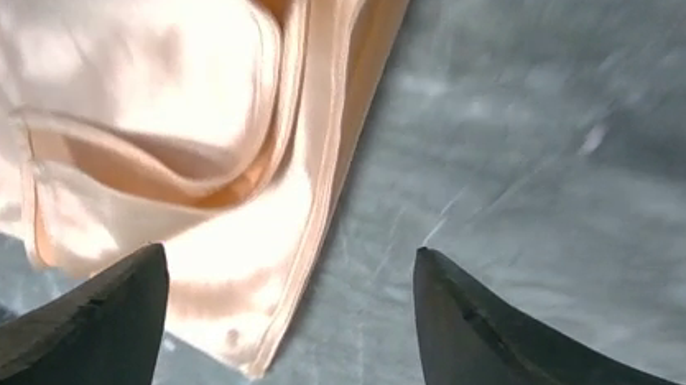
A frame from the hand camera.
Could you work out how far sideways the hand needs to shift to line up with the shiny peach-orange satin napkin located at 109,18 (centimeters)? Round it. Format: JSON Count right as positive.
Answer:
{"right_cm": -6}
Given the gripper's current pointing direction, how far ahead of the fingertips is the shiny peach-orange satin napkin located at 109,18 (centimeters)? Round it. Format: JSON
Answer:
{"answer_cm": 10}
